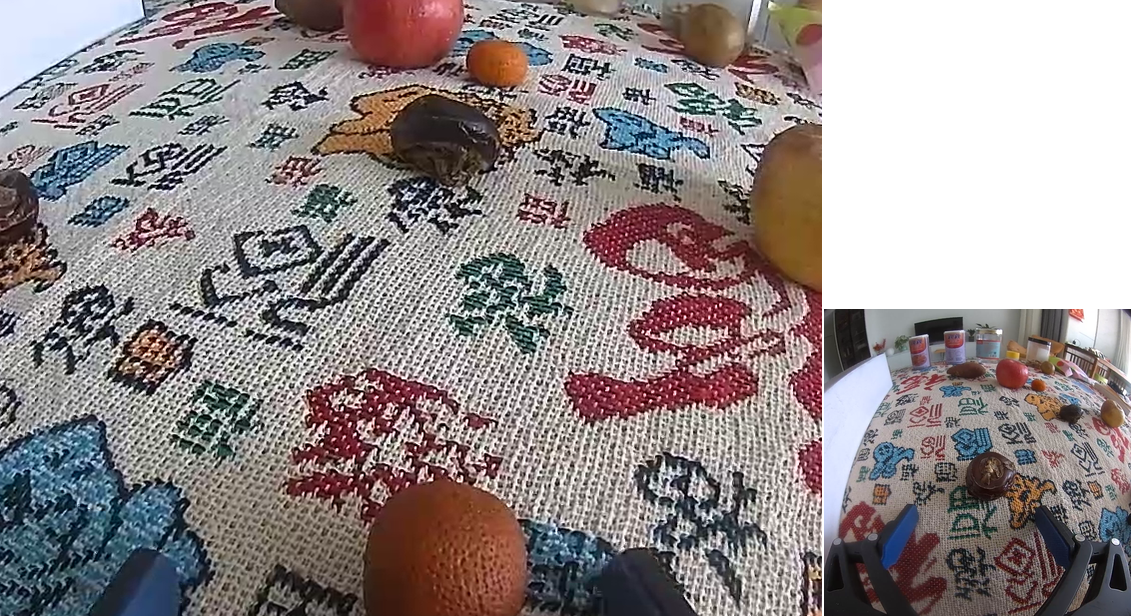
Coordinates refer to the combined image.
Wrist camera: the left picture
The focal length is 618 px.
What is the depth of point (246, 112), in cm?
26.8
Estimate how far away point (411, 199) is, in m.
0.21
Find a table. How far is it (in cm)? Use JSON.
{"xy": [278, 304], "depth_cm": 17.4}
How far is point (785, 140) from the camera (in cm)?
16.5
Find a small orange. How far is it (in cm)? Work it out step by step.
Pixel: (445, 571)
Edge pixels: (362, 571), (530, 571)
Span in the image = 530 - 362 = 168 px
Physical span ≈ 2.8 cm
Depth = focal length * physical span / span in the image = 618 * 2.8 / 168 = 10.3 cm
